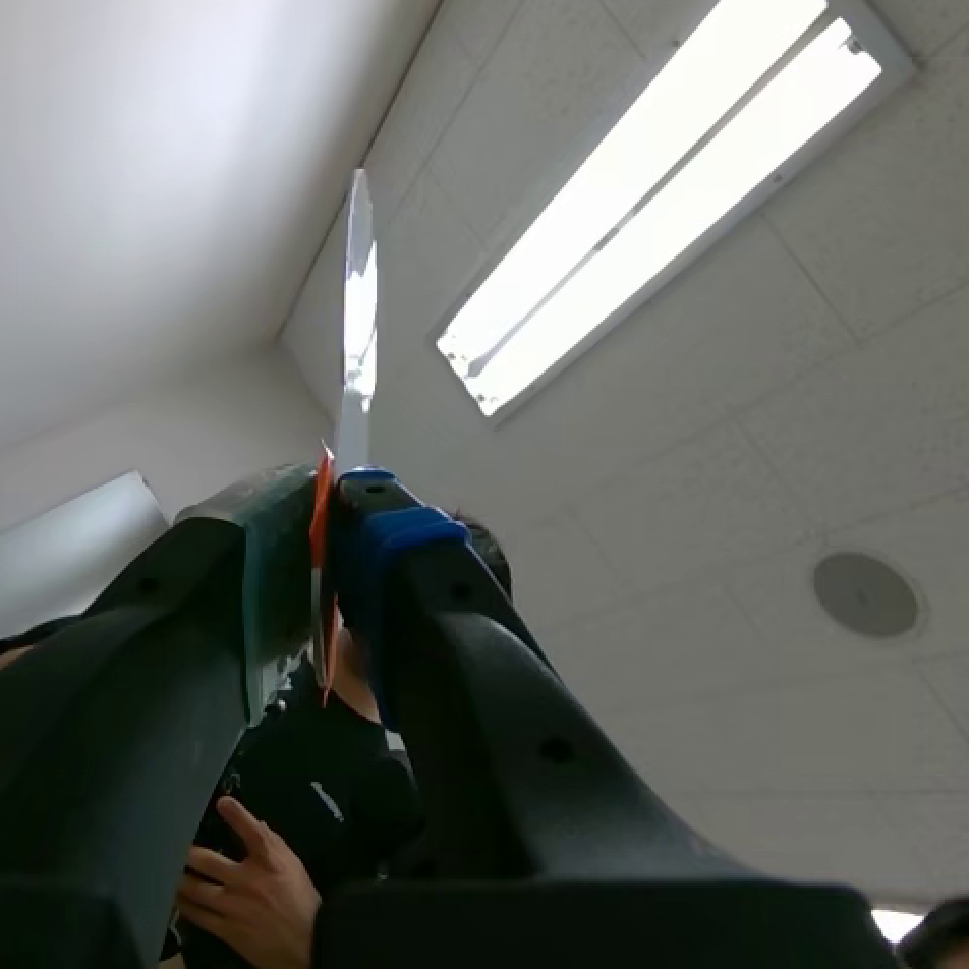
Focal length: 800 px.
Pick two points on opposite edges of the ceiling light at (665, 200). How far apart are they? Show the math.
Real size ≈ 25.2 cm
Edges: (609, 135), (705, 246)
Size in the image = sqrt((705 - 609)^2 + (246 - 135)^2) = 147 px
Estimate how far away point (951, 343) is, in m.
1.14
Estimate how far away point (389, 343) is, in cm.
213.1
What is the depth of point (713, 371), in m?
1.45
